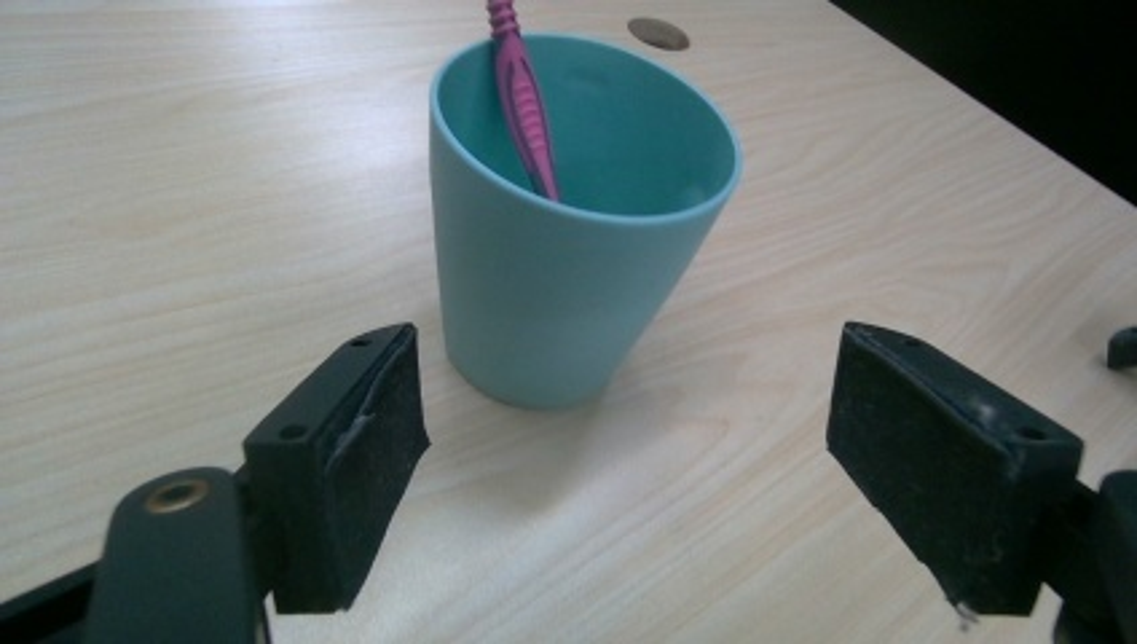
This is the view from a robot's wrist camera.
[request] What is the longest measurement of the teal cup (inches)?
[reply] 5
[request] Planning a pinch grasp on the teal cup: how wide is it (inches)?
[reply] 3
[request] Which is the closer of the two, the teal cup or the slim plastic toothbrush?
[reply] teal cup
